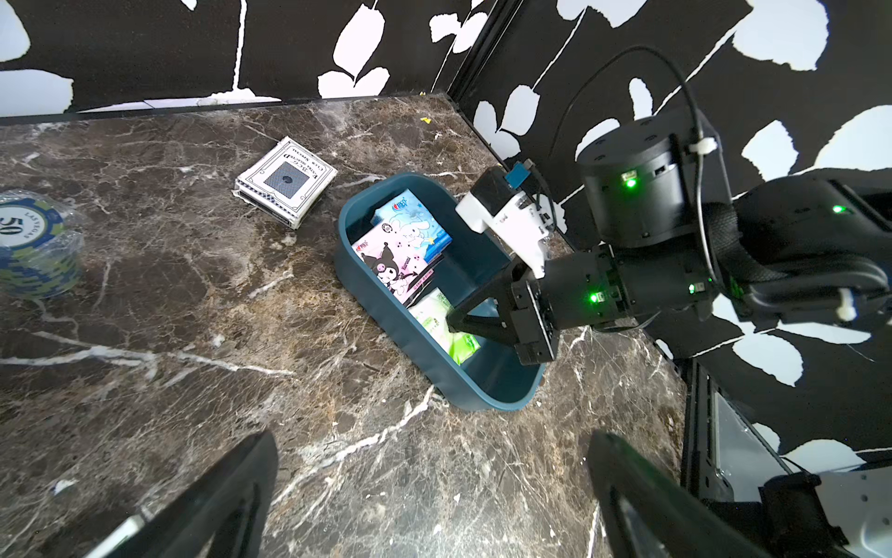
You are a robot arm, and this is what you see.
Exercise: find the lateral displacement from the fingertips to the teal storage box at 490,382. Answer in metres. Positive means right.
+0.059
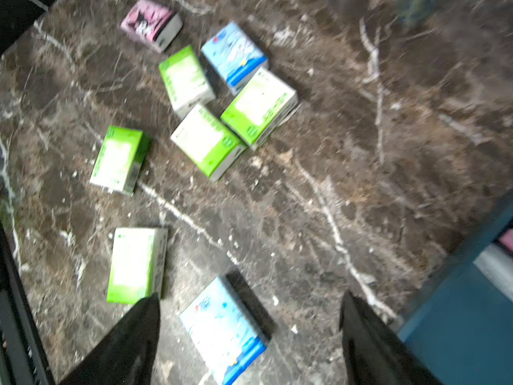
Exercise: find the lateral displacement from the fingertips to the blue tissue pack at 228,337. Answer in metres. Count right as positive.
-0.018
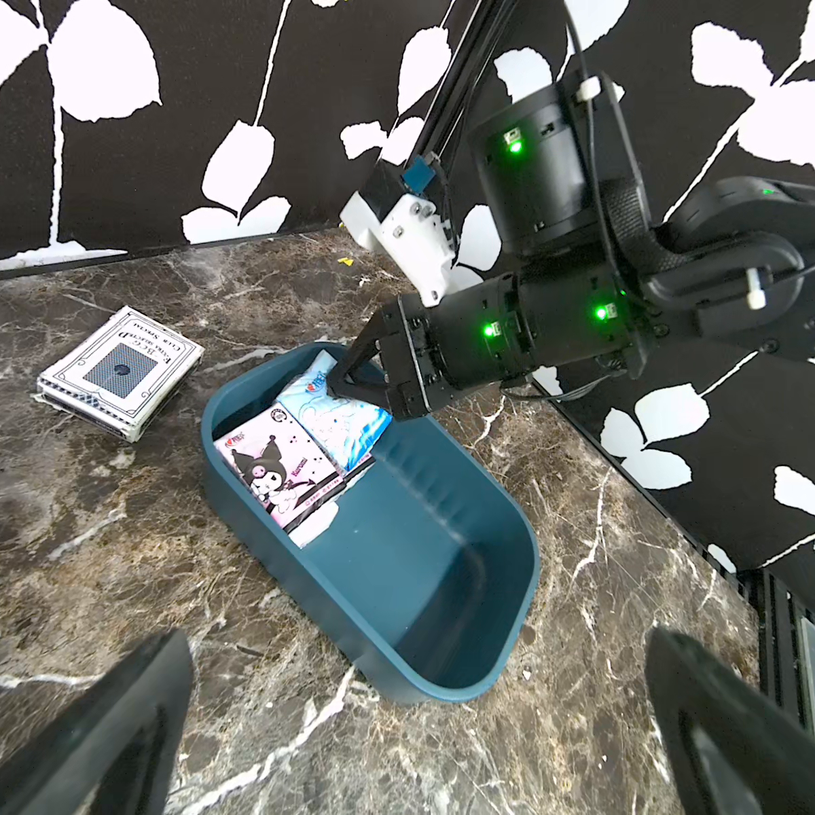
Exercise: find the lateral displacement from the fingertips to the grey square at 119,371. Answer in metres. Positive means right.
-0.218
